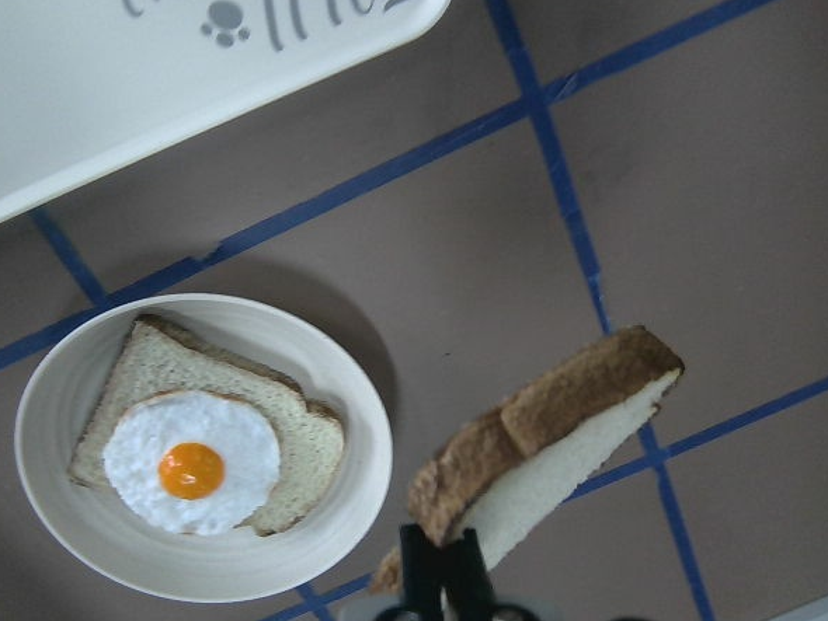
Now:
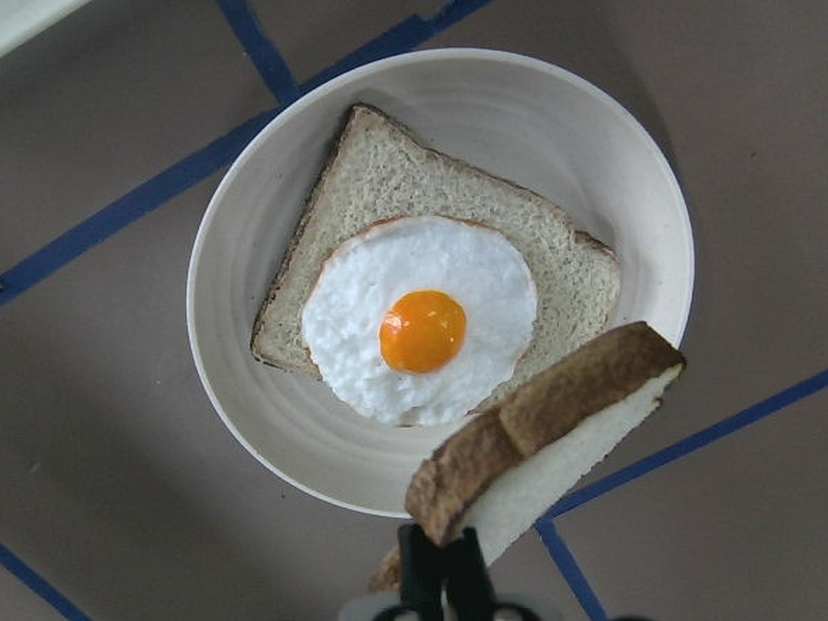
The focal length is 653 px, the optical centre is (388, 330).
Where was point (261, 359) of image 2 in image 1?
[75, 480]
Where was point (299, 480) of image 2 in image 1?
[105, 569]
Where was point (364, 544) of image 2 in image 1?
[174, 615]
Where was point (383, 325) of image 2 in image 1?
[161, 465]
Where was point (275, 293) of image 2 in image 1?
[84, 436]
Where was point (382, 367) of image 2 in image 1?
[162, 493]
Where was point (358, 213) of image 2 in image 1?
[144, 386]
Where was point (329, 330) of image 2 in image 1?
[122, 465]
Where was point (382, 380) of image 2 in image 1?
[164, 502]
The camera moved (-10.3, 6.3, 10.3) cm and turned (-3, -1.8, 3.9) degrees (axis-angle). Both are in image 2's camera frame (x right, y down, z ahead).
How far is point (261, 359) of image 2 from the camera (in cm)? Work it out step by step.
Same point in image 1: (75, 480)
Lens distortion: small
Corrected for the turn = (75, 480) rotated by (3, 1.8, -3.9) degrees = (113, 462)
Shift in x = 113 - 261 = -148 px
Pixels from centre = 113 - 388 = -275 px
Depth = (focal length * move right - pixels from centre * move ahead) / shift = (653 * (-10.3) - (-275) * 10.3) / (-148) = (-6725.9 - (-2832.5)) / (-148) = -3893.4 / (-148) = 26.3 cm
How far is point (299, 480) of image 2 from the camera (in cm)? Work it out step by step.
Same point in image 1: (105, 569)
Lens distortion: small
Corrected for the turn = (105, 569) rotated by (3, 1.8, -3.9) degrees = (149, 546)
Shift in x = 149 - 299 = -150 px
Pixels from centre = 149 - 388 = -239 px
Depth = (focal length * move right - pixels from centre * move ahead) / shift = (653 * (-10.3) - (-239) * 10.3) / (-150) = (-6725.9 - (-2461.7)) / (-150) = -4264.2 / (-150) = 28.4 cm
